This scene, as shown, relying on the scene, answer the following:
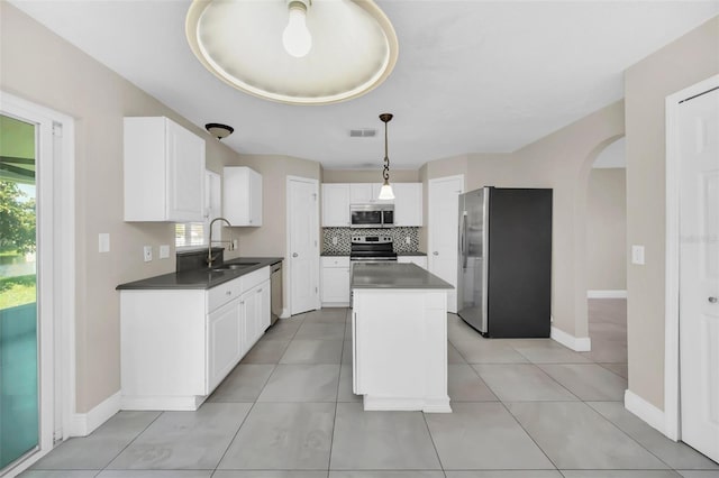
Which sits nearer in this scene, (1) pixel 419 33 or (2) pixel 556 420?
(1) pixel 419 33

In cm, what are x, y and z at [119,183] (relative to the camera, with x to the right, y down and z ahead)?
(-178, -41, 221)

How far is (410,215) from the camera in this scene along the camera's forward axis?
5285 millimetres

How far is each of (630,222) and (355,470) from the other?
8.16ft

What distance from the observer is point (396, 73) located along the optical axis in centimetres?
218

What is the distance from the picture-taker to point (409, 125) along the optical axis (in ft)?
10.7

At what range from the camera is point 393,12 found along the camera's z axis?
1.58 m

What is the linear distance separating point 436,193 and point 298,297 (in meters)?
2.75

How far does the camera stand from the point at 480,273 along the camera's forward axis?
370cm

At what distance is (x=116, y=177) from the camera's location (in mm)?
2188

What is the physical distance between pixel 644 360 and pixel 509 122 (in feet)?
7.95

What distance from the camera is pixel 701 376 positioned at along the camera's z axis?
69.1 inches

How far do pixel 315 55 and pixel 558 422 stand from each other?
2.61 m

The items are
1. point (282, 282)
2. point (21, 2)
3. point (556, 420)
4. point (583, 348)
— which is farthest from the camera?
point (282, 282)

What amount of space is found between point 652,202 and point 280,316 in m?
4.19

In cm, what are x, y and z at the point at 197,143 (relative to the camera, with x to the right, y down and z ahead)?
(-142, -84, 261)

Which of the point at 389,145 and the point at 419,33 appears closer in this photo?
the point at 419,33

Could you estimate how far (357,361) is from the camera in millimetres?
2195

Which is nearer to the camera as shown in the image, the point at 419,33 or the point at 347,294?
the point at 419,33

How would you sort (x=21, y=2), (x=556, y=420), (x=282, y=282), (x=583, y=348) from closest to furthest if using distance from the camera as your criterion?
1. (x=21, y=2)
2. (x=556, y=420)
3. (x=583, y=348)
4. (x=282, y=282)

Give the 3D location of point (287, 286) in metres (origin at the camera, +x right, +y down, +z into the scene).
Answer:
(-1.09, 0.72, 4.52)

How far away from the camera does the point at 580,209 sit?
323 centimetres

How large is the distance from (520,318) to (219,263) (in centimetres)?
373
